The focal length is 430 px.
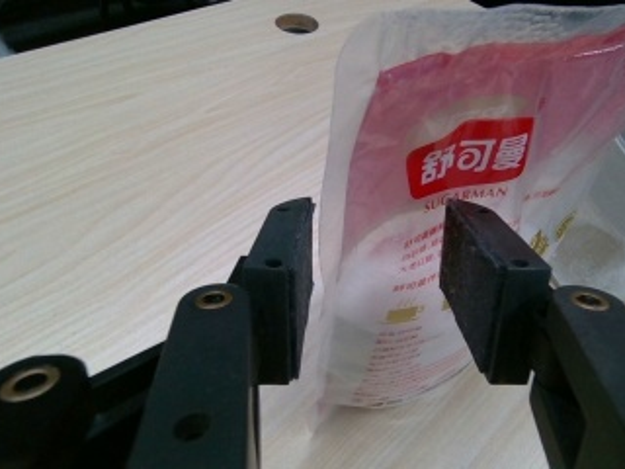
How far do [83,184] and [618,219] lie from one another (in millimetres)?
347

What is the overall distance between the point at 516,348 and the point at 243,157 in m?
0.292

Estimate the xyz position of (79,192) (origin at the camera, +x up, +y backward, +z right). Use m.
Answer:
(0.029, -0.310, -0.162)

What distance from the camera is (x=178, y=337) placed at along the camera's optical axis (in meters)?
0.067

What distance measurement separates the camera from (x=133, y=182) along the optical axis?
0.319 m

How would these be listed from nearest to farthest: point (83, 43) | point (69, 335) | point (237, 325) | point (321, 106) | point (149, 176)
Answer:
point (237, 325) < point (69, 335) < point (149, 176) < point (321, 106) < point (83, 43)

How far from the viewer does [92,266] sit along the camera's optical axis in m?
0.274

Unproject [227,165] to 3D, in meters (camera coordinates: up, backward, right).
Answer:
(0.054, -0.335, -0.065)

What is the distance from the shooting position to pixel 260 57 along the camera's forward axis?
43.3 cm

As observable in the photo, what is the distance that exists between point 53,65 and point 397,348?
16.26 inches

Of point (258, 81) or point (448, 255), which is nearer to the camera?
point (448, 255)

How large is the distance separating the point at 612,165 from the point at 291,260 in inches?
8.58

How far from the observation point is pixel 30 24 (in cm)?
152.6

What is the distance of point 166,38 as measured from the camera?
1.463ft

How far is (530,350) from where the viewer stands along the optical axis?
0.076 metres

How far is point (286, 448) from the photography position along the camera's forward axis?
8.37 inches

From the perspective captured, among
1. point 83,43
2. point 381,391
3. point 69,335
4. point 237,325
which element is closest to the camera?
point 237,325

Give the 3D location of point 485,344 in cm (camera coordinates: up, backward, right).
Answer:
(-2.2, -8.0, 3.4)

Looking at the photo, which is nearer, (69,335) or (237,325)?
(237,325)

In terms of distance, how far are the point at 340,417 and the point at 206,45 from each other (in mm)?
381

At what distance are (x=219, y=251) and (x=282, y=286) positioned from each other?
0.695 feet

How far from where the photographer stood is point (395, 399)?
8.03 inches

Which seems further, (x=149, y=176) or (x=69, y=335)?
(x=149, y=176)
